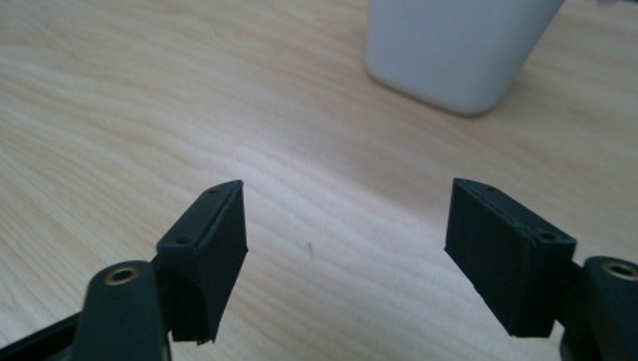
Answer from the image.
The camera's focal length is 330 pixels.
whats closer to the camera the surface at (146, 258) or the bin at pixel (454, 44)
Answer: surface at (146, 258)
Range to the surface at (287, 156) (cm)? Just the number.
Answer: 21.2
How much farther into the scene does the surface at (335, 43) lie than the surface at (35, 309) (cm)? Just the number.
Answer: 12.7
How far apart, point to point, are the surface at (35, 309) and the bin at pixel (454, 44) (cm)? Just the number.
Answer: 26.3
